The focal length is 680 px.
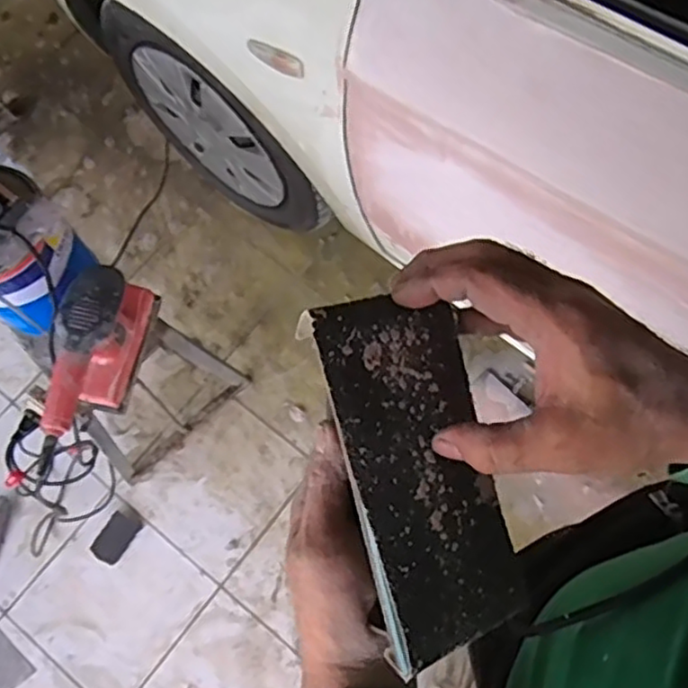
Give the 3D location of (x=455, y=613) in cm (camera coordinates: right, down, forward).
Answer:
(5.5, 13.4, 33.5)

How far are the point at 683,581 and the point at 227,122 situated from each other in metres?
1.16

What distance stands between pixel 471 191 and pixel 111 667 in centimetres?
115.2

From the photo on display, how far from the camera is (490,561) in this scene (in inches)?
14.08

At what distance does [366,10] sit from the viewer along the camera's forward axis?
29.45 inches

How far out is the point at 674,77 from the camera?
1.882ft

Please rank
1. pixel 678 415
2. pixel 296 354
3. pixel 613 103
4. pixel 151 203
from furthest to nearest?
pixel 151 203, pixel 296 354, pixel 613 103, pixel 678 415

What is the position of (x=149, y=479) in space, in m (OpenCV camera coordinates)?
(-0.415, 0.290, 1.450)

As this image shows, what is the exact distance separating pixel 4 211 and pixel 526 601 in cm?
78.5

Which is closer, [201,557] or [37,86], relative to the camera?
[201,557]

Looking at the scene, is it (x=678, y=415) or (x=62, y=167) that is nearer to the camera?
(x=678, y=415)

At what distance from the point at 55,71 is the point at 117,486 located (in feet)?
4.10

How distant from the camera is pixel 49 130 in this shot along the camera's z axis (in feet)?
5.98

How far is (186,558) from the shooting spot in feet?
4.60

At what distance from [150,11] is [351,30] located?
1.348 feet

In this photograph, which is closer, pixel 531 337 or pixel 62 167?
pixel 531 337

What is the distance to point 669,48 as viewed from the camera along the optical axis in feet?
1.87

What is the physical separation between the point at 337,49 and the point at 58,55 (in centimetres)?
148.0

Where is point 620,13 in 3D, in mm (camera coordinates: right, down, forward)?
(241, -287, 589)

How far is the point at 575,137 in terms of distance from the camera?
67.4 cm

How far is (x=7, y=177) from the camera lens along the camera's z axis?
35.57 inches

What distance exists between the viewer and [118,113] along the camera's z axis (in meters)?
1.80

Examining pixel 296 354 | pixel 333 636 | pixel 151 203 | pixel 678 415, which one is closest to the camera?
pixel 678 415
